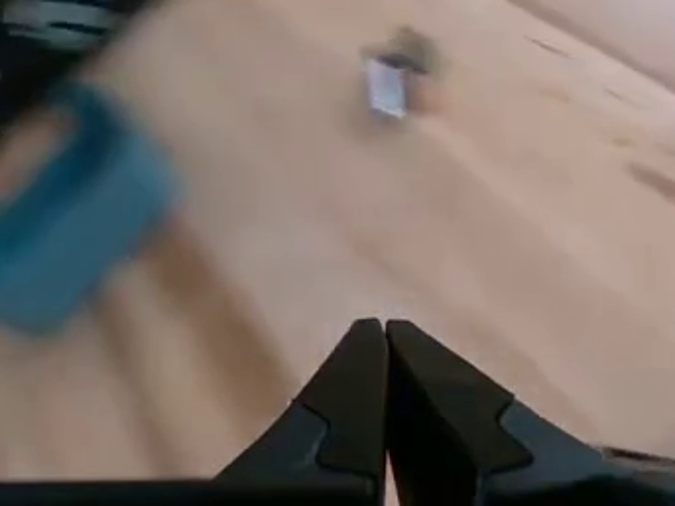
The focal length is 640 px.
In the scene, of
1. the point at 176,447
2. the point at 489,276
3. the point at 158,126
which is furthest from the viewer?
the point at 158,126

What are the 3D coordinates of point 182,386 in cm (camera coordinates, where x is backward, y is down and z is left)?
(-33.9, 7.1, 8.2)

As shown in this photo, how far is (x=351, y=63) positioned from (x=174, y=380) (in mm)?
217

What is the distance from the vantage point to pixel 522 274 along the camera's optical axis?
288 mm

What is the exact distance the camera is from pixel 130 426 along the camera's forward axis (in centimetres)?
34.1

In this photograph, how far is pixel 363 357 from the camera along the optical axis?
0.290ft

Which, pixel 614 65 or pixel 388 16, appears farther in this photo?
pixel 388 16

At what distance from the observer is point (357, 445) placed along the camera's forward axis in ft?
0.211

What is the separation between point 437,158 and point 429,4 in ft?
0.391

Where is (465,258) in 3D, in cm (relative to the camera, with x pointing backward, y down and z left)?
(-30.3, 0.3, -6.0)

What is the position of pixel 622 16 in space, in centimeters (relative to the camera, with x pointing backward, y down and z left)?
(-32.8, -12.3, -14.8)

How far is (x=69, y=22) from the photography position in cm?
53.7

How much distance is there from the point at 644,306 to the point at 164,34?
41.3 cm

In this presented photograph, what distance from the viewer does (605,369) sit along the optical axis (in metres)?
0.255

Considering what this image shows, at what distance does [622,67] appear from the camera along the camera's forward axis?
31.4 centimetres

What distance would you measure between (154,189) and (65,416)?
14.1 centimetres

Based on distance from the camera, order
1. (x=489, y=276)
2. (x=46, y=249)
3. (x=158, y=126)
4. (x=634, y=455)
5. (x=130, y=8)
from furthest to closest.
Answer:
(x=130, y=8) > (x=158, y=126) > (x=46, y=249) > (x=489, y=276) > (x=634, y=455)

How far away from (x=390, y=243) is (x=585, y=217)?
93 millimetres

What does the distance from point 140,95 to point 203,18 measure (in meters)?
0.079

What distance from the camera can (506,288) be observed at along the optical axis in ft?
0.945

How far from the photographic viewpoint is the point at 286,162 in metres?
0.383

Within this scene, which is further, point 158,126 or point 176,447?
point 158,126
